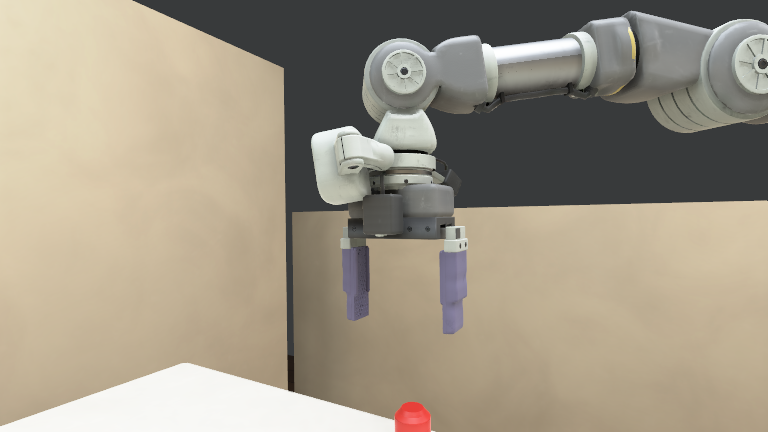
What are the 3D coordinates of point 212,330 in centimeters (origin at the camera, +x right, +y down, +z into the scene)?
(-58.6, 39.1, 134.6)

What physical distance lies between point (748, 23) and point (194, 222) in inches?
53.20

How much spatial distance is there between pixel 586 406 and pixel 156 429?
4.646 ft

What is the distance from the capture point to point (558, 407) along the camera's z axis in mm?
1437

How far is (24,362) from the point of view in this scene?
3.001ft

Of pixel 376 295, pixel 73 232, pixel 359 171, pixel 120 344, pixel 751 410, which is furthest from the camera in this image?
pixel 376 295

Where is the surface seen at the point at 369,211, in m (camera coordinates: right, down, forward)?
(-0.013, -0.004, 0.353)

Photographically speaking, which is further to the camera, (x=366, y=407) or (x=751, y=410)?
(x=366, y=407)

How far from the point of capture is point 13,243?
901 mm

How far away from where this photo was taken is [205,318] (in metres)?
1.324

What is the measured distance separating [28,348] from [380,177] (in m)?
1.060

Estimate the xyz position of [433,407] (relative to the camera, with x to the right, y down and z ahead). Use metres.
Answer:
(0.211, 0.818, 1.681)

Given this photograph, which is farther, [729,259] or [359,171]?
[729,259]

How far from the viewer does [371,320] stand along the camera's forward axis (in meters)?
1.835

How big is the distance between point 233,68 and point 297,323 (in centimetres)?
127.0

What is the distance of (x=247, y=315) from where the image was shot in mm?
1477

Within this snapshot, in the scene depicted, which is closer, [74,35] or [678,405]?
[74,35]

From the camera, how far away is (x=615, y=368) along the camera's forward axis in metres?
1.347

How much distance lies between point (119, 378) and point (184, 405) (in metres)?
0.762

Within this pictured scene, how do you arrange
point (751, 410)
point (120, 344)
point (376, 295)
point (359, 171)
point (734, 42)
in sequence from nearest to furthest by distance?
point (359, 171)
point (734, 42)
point (120, 344)
point (751, 410)
point (376, 295)

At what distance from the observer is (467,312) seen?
160.5cm

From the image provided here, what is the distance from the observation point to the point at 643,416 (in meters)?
1.307

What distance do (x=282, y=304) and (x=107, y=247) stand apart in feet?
2.337
